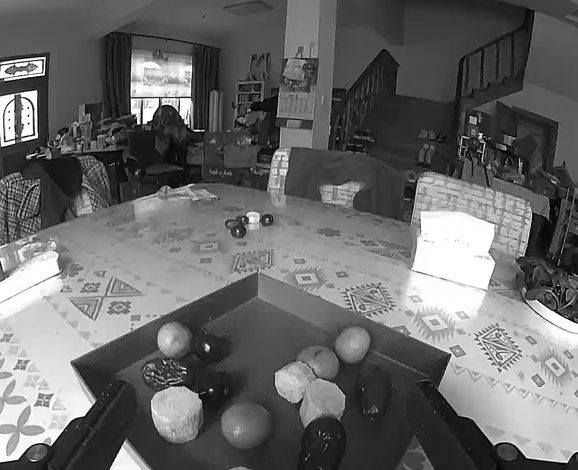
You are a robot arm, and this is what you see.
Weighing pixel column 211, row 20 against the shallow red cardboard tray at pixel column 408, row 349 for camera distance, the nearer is the shallow red cardboard tray at pixel column 408, row 349.
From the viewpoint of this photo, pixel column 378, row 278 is 0.46 m away.
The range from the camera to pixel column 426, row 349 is 0.26 m.
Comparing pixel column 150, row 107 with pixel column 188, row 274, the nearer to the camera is pixel column 188, row 274.
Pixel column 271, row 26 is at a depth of 5.39 m.
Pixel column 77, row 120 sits 4.08 m from the camera.
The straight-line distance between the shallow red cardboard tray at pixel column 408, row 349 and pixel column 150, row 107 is 6.31 m.
